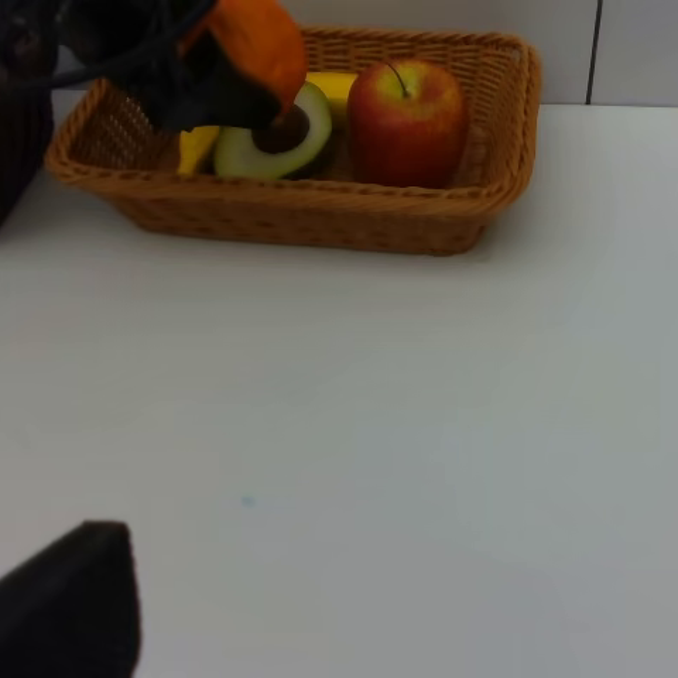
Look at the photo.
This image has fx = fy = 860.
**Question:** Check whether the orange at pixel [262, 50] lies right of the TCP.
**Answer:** No

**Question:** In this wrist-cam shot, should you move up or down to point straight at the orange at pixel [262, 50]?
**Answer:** up

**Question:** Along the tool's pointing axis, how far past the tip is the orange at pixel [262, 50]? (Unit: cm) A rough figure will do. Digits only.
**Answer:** 41

